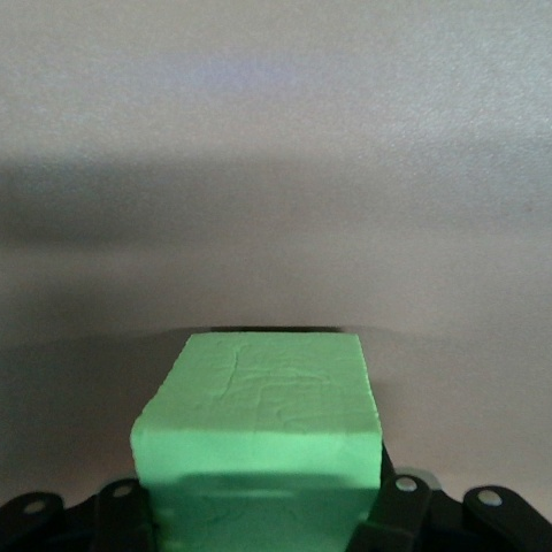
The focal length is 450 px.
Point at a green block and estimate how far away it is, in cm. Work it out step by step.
Pixel: (255, 442)
Edges: (131, 442), (381, 442)
Size in pixels = 381 - 131 = 250 px
True size ≈ 5.8 cm
Distance from the camera = focal length × true size / size in pixels = 450 × 5.8 / 250 = 10.4 cm
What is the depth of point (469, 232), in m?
0.156
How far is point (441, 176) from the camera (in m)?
0.150
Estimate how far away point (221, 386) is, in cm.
12.1
